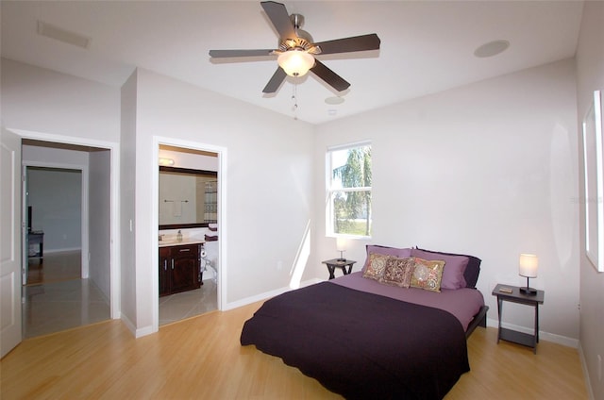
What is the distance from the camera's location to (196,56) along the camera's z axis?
284cm

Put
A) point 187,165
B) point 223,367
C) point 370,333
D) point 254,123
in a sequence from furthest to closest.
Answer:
point 187,165 → point 254,123 → point 223,367 → point 370,333

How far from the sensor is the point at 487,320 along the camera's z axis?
3344mm

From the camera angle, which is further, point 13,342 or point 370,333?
point 13,342

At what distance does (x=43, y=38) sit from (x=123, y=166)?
1407 mm

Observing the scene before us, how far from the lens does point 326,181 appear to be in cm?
510

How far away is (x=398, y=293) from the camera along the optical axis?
2883mm

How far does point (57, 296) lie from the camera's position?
14.4 ft

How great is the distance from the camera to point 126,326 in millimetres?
3289

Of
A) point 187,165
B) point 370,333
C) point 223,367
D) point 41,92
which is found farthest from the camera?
point 187,165

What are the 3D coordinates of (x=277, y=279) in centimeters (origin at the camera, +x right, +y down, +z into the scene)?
(-39, 129, 455)

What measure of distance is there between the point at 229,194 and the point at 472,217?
3141 mm

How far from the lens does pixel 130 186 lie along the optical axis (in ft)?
10.6

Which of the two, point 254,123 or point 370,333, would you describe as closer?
point 370,333

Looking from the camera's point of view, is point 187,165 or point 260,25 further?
point 187,165

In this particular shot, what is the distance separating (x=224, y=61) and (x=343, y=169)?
2.91m

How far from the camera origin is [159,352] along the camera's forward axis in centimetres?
276

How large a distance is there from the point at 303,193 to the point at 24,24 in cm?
381

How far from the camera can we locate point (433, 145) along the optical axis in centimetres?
379

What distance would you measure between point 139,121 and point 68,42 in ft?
2.80

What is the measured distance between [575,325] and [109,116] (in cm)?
564

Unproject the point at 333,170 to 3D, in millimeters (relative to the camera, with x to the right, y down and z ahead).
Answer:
(575, -541, 5105)

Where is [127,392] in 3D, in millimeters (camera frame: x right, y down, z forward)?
(-1347, 1493, 2172)
